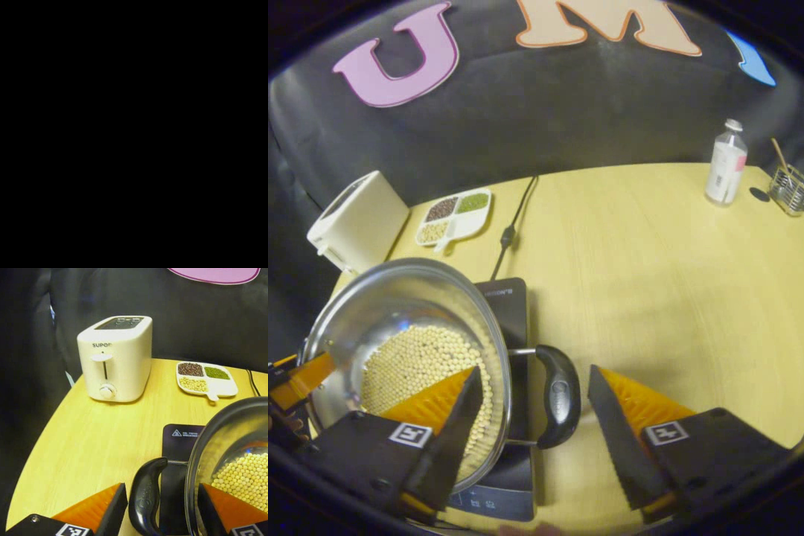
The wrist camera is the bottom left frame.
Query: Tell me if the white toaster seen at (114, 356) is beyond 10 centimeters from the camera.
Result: Yes.
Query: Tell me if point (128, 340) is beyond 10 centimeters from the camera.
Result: Yes.
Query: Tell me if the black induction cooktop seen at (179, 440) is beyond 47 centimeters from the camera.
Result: No.
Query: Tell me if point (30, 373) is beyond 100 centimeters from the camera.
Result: No.
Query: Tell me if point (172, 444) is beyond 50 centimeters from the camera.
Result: No.
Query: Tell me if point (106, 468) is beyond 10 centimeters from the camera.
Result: Yes.
